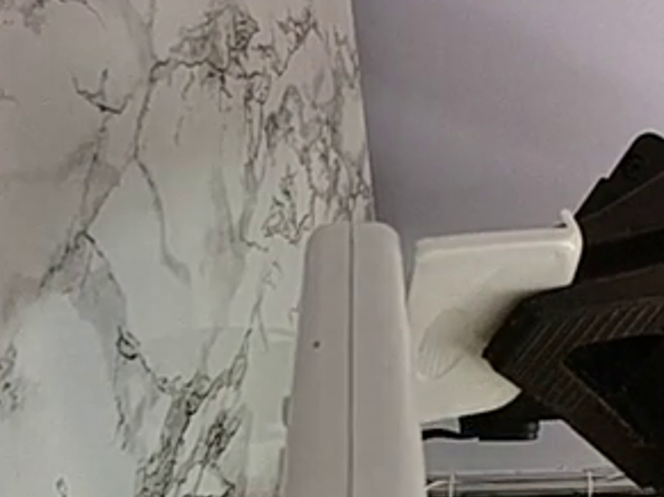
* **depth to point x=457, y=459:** 81 cm
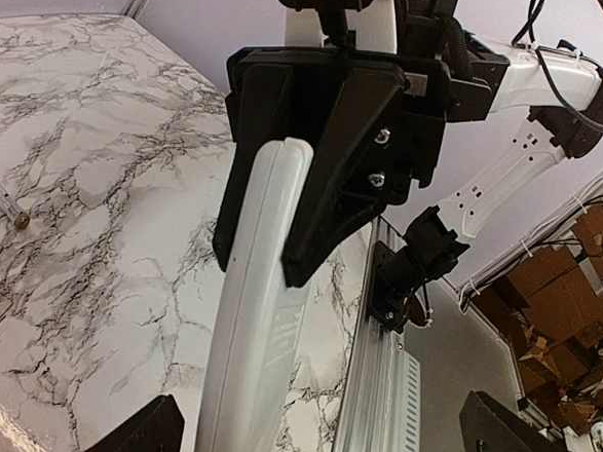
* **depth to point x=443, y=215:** 46 cm
